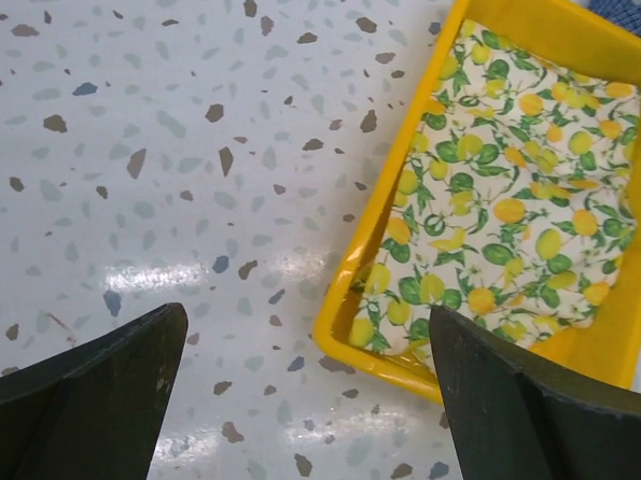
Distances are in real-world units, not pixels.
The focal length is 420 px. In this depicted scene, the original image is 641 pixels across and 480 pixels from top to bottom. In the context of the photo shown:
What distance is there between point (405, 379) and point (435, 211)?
14.0 centimetres

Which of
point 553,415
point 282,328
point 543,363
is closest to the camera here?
point 553,415

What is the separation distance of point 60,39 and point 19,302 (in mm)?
227

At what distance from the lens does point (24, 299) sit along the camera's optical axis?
327mm

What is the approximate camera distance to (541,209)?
1.082 ft

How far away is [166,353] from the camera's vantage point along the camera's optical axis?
5.07 inches

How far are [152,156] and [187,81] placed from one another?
0.250 feet

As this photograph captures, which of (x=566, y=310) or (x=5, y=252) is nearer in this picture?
(x=5, y=252)

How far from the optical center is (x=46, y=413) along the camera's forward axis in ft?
0.242

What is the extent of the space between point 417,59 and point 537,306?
25.8 centimetres

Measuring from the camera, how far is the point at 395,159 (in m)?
0.324

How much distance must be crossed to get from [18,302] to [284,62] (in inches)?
11.80

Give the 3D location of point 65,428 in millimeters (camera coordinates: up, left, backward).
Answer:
(-35, 48, -79)

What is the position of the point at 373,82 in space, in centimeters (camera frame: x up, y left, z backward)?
(15.1, -5.0, -40.0)

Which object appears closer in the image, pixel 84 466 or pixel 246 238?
pixel 84 466

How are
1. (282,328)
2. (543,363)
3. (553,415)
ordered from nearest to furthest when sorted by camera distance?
1. (553,415)
2. (543,363)
3. (282,328)

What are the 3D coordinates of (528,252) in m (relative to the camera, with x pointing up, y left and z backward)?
(-0.010, -0.163, -0.324)

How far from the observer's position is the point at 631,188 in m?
0.387

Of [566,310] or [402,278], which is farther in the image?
[566,310]

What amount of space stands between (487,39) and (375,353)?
0.310 m

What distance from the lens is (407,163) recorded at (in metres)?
0.360

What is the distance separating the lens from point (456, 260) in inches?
13.35

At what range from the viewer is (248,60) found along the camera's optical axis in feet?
1.268
